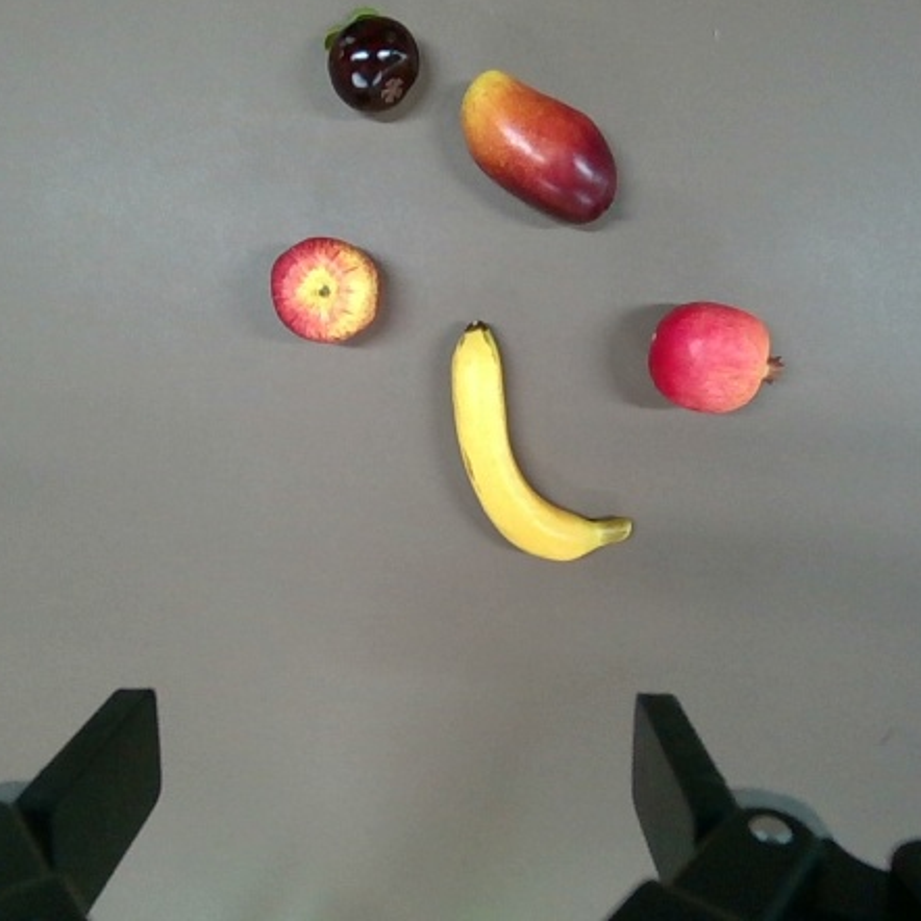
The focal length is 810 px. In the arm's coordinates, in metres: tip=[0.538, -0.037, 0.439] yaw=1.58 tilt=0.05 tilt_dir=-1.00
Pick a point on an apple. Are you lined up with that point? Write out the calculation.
Apple: at (326, 280)
Where the gripper would land: (459, 448)
Gap right in the picture ≈ -0.084 m
Gap up in the picture ≈ 0.118 m
Picture right, in the arm's axes = (cos(yaw), sin(yaw)) = (cos(1.58), sin(1.58)) = (-0.009, 1.000)
Picture up, in the arm's axes = (-sin(yaw), cos(yaw)) = (-1.000, -0.009)
Move = gap right × picture right + gap up × picture up = -0.084 × (-0.009, 1.000) + 0.118 × (-1.000, -0.009) = (-0.117, -0.085) m
Target = tip + move = (0.538, -0.037) + (-0.117, -0.085) = (0.421, -0.122) m
Distance to move = √((-0.117)² + (-0.085)²) = 0.145 m
Lined up (within 0.02 m)? 0.145 ≥ 0.02, so no
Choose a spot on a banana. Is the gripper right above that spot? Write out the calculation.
Banana: at (538, 526)
Where the gripper would land: (459, 448)
Gap right in the picture ≈ 0.055 m
Gap up in the picture ≈ -0.056 m
Picture right, in the arm's axes = (cos(yaw), sin(yaw)) = (cos(1.58), sin(1.58)) = (-0.009, 1.000)
Picture up, in the arm's axes = (-sin(yaw), cos(yaw)) = (-1.000, -0.009)
Move = gap right × picture right + gap up × picture up = 0.055 × (-0.009, 1.000) + (-0.056) × (-1.000, -0.009) = (0.056, 0.056) m
Target = tip + move = (0.538, -0.037) + (0.056, 0.056) = (0.594, 0.019) m
Distance to move = √(0.056² + 0.056²) = 0.079 m
Lined up (within 0.02 m)? 0.079 ≥ 0.02, so no
